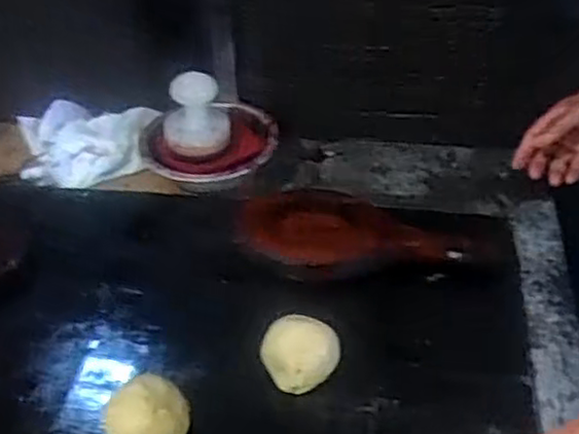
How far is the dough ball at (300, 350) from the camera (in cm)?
69.5
